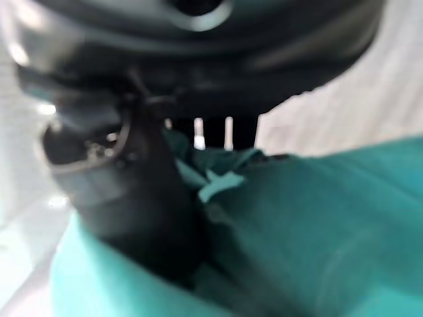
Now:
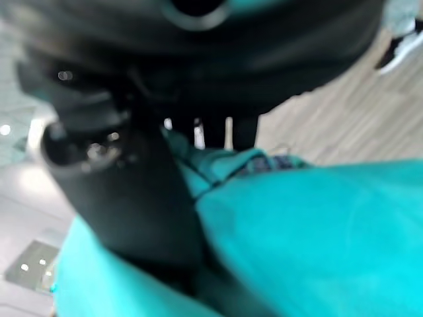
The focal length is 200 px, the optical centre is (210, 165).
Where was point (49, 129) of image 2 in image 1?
on the gripper
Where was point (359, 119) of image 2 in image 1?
hidden
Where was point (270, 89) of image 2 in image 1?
on the gripper
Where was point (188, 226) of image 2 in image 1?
moved
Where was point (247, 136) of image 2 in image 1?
on the gripper
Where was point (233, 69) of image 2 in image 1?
on the gripper
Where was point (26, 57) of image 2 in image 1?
on the gripper
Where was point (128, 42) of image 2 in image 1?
on the gripper
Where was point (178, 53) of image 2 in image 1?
on the gripper
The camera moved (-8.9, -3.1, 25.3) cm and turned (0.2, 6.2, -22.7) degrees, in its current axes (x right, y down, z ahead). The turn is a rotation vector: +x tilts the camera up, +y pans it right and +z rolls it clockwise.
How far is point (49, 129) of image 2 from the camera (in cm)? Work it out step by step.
Match in image 1: it moves with the camera, so can't triangulate
Depth by eye ≈ 5.6 cm
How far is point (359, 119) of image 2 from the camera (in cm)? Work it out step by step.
Match in image 1: hidden, so can't triangulate
Depth by eye ≈ 107.6 cm
